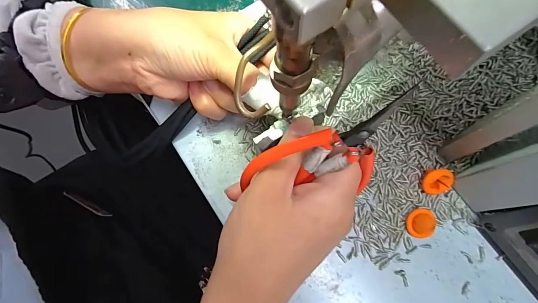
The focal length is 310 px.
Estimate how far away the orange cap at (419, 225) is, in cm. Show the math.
Edges: (405, 223), (436, 223)
Actual span ~ 2.1 cm
Span in the image = 436 - 405 = 31 px
Distance from the camera = focal length * actual span / span in the image = 310 * 2.1 / 31 = 21.0 cm
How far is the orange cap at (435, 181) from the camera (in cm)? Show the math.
Edges: (421, 181), (454, 181)
Actual span ~ 2.3 cm
Span in the image = 454 - 421 = 33 px
Distance from the camera = focal length * actual span / span in the image = 310 * 2.3 / 33 = 21.6 cm
